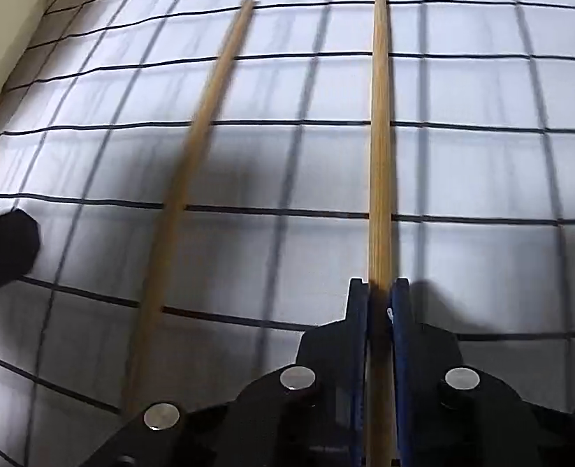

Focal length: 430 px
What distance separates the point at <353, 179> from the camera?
0.148 m.
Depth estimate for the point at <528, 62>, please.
0.149 m.
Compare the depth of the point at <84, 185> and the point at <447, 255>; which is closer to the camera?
The point at <447, 255>.
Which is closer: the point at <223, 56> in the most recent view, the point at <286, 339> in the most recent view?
The point at <286, 339> in the most recent view.
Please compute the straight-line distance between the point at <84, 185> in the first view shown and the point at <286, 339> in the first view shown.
0.115 m.
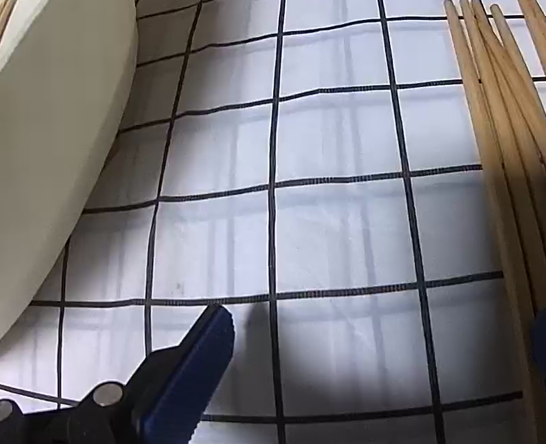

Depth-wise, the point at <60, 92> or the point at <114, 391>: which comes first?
The point at <114, 391>.
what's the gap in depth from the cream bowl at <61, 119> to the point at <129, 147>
0.050 m.
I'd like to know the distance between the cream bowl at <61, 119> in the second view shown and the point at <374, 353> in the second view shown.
0.126 m.
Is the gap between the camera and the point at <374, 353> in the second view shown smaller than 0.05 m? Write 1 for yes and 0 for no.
0
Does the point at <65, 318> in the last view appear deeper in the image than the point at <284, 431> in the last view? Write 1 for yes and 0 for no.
1
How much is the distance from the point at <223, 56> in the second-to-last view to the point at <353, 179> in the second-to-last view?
0.092 m.
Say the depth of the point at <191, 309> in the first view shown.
0.142 m.
